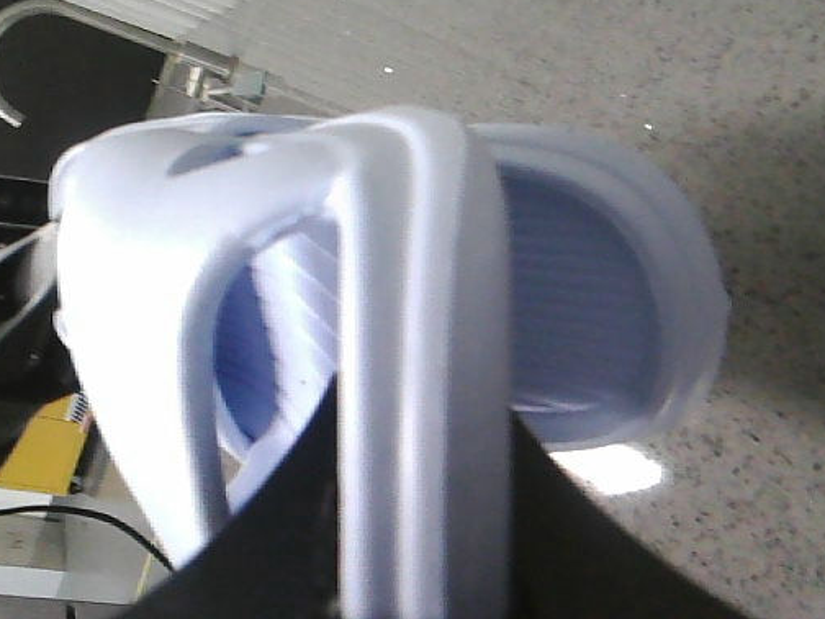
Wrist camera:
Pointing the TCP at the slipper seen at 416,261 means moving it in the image up.
